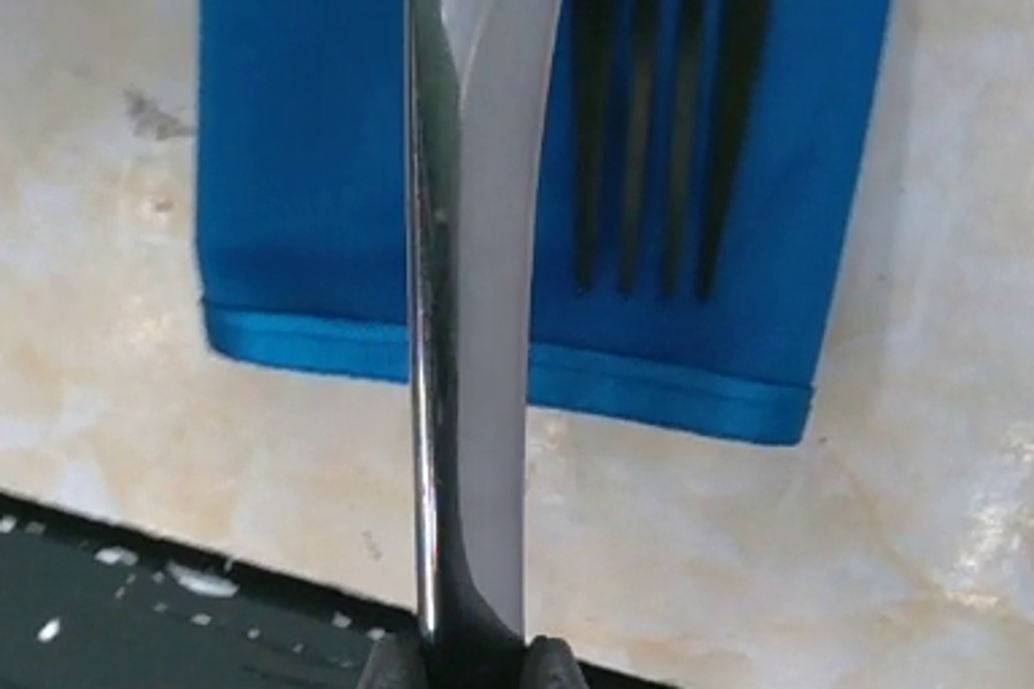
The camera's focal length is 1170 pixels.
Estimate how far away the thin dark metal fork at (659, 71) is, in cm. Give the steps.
Actual span: about 2.4 cm
Opposite edges: (577, 71), (757, 71)
Span in pixels = 757 - 577 = 180 px
Distance = focal length * actual span / span in pixels = 1170 * 2.4 / 180 = 15.6 cm
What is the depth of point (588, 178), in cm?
15.9
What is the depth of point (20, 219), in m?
0.202
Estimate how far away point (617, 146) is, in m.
0.158
